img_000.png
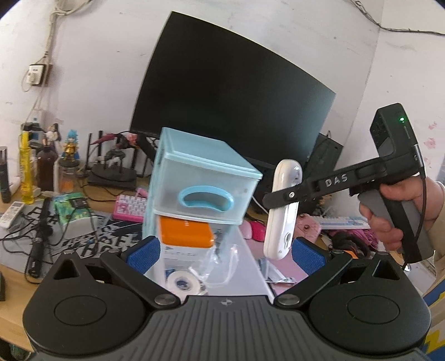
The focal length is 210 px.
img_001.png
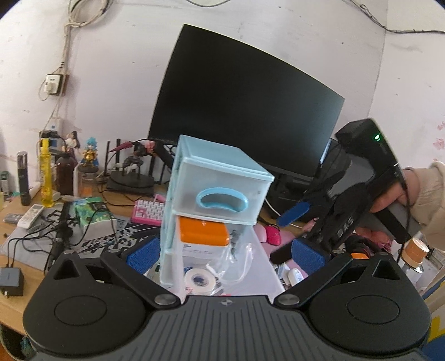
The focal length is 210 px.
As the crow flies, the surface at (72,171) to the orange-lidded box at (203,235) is 20.3 inches.
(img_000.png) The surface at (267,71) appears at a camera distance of 20.1 inches.
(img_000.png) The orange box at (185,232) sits 12.4 inches from the camera.
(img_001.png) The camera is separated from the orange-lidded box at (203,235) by 13.1 inches.
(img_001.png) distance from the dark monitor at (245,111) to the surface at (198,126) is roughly 5.6 inches
